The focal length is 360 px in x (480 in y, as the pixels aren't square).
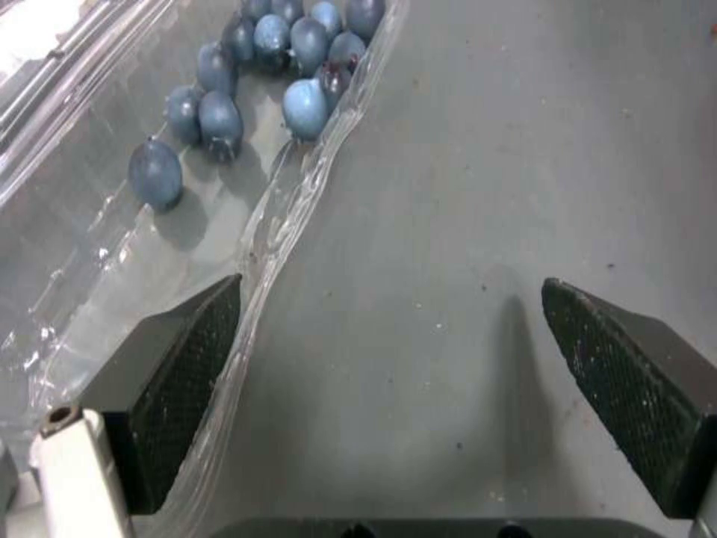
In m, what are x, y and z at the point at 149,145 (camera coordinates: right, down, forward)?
(-0.086, -0.038, 0.146)

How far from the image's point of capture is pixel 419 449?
0.363 feet

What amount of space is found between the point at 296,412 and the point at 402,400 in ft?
0.112

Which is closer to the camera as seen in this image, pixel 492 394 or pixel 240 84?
pixel 492 394

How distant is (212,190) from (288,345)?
0.220ft

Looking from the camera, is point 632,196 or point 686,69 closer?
point 632,196

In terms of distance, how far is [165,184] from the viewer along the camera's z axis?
0.482 feet

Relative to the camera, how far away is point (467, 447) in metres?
0.111

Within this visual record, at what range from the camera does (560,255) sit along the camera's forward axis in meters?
0.141

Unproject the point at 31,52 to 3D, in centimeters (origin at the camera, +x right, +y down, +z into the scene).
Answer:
(-13.8, -6.9, 15.0)

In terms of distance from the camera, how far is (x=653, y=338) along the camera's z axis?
0.082m

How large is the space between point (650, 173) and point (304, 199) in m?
0.154

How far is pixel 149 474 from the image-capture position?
0.234 feet

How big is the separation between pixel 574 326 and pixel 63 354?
16.6 centimetres

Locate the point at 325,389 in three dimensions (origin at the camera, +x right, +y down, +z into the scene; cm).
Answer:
(-1.1, 2.9, 11.8)

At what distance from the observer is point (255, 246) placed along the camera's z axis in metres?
0.143

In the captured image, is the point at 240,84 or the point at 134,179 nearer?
the point at 134,179

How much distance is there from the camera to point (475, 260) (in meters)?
0.140

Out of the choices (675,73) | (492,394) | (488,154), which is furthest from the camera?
(675,73)

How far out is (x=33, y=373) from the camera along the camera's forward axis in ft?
0.399

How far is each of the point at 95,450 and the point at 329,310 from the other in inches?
3.08

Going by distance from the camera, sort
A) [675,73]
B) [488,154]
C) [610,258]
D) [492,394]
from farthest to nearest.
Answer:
[675,73], [488,154], [610,258], [492,394]

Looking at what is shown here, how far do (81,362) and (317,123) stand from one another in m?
0.107
